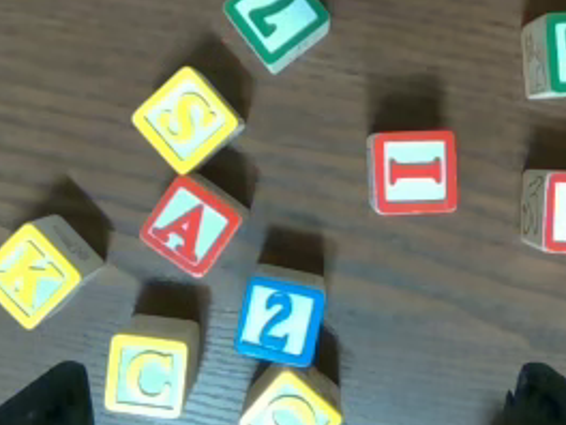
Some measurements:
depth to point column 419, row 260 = 29.1 centimeters
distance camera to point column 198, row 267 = 26.5 centimeters
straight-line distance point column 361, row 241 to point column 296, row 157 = 4.4 centimeters
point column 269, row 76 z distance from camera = 28.6 centimeters
